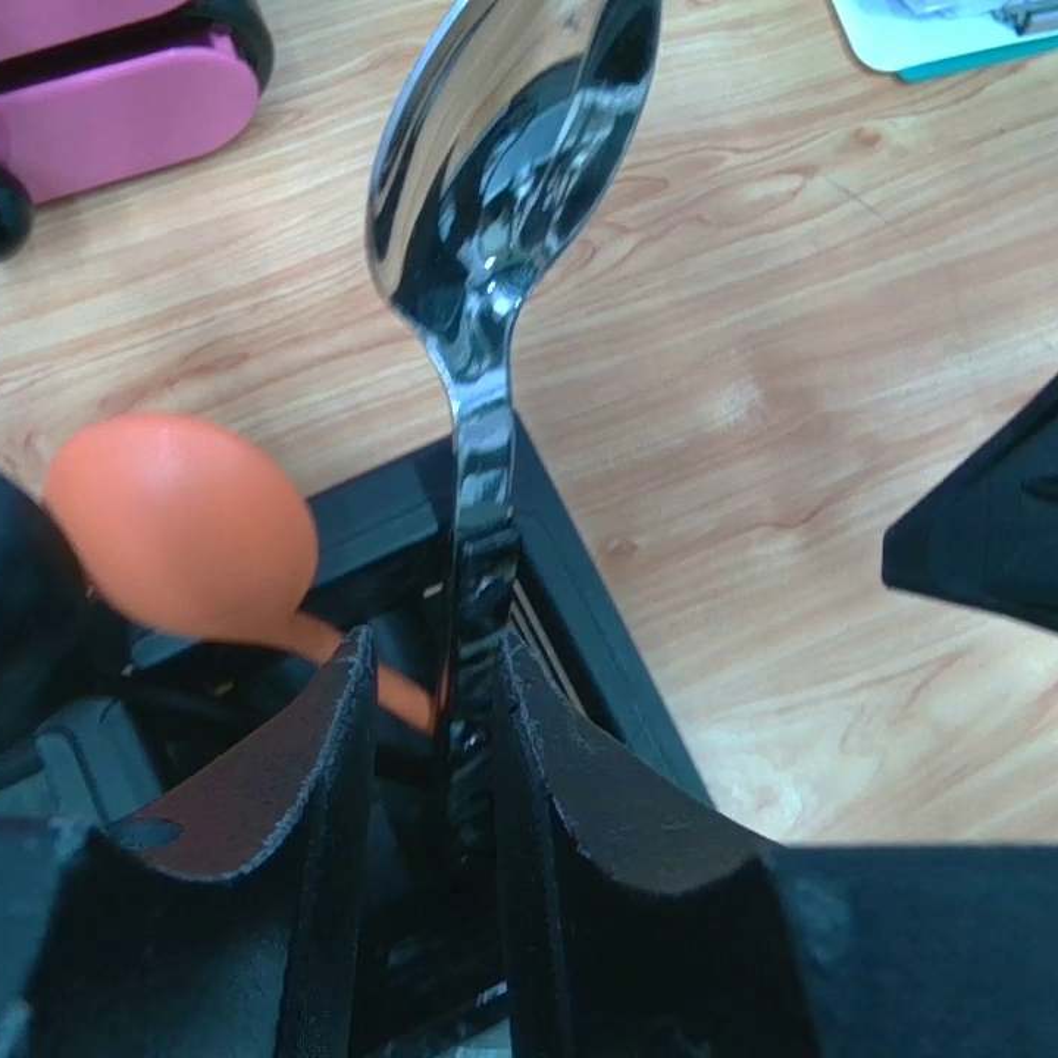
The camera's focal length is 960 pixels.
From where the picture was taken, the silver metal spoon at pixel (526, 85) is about 117 millimeters away.
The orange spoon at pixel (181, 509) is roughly 42 millimeters across.
